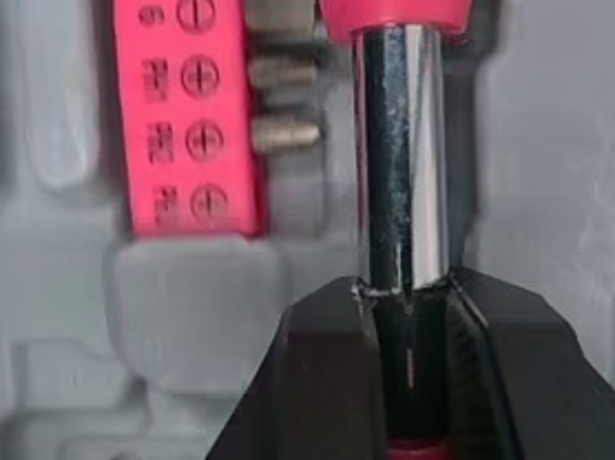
Please tell me the depth of point column 532, row 164 as seen from the camera. (Unit: metres)
Answer: Its depth is about 0.103 meters.
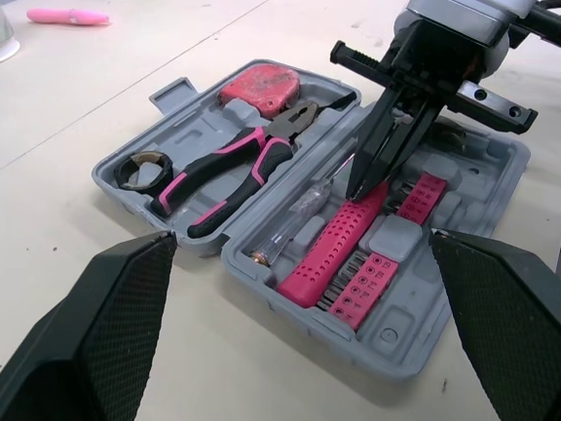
Please tell me the depth of point column 72, row 306 as seen from the camera. (Unit: metres)
Answer: Its depth is about 0.063 meters.
